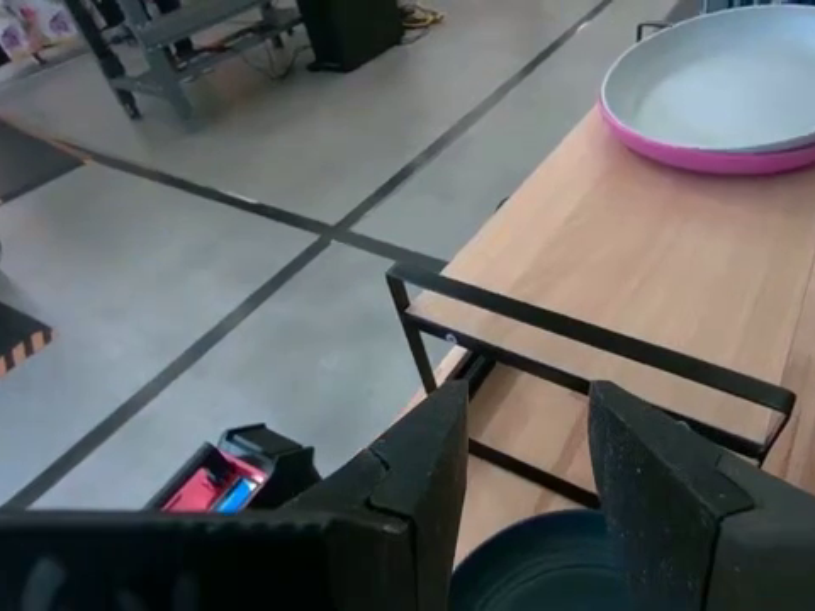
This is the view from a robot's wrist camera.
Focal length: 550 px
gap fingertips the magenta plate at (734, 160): 32.4 centimetres.
